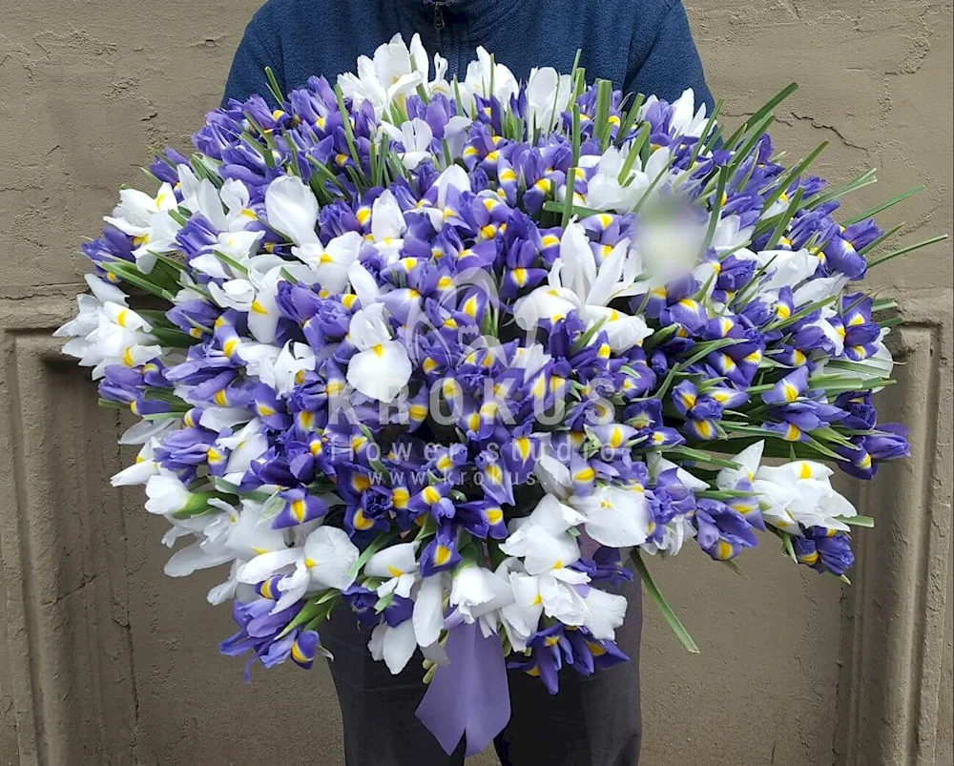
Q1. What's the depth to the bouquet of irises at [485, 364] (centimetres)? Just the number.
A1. 111.4

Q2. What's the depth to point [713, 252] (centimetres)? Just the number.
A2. 120.7

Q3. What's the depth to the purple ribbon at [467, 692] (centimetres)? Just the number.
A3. 123.7

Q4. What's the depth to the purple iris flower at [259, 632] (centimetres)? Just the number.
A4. 115.8

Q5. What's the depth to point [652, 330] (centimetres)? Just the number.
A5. 115.7

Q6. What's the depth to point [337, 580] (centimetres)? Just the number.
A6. 115.4

